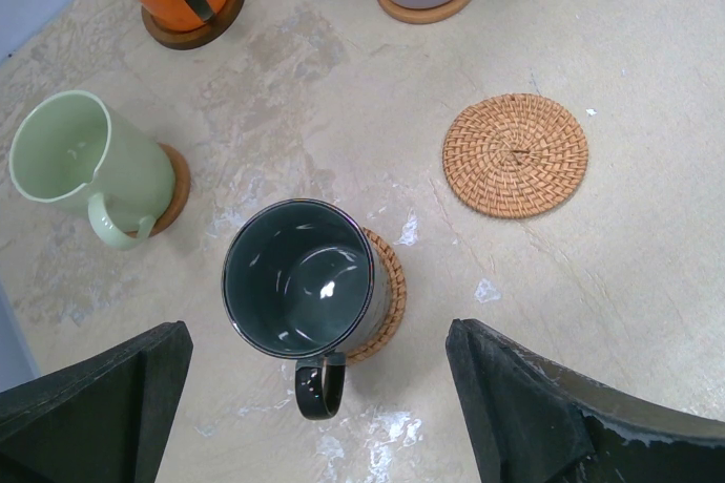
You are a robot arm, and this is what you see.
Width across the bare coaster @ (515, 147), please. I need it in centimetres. It's about 9.9 cm across.
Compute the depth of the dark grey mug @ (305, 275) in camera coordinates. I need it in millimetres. It's roughly 332 mm from the lens.
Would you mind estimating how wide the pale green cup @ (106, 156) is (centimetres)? About 7.8 cm across.
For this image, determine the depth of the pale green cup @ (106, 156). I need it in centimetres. Estimated at 30.8 cm.
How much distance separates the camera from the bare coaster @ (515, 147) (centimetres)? That's 32.5 cm.
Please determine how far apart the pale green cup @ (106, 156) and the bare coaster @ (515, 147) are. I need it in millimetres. I'd say 288 mm.
